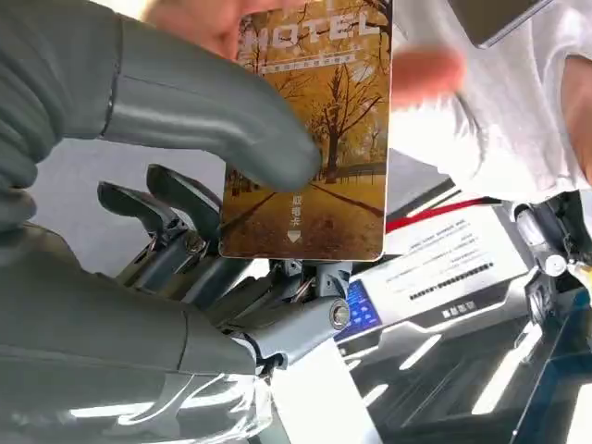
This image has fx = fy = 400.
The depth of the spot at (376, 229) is 11 cm.
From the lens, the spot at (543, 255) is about 158 cm away.
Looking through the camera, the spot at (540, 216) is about 160 cm away.
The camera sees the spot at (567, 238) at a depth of 155 cm.
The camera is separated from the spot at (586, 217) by 152 cm.
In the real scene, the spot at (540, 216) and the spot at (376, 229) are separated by 179 cm, point to point.
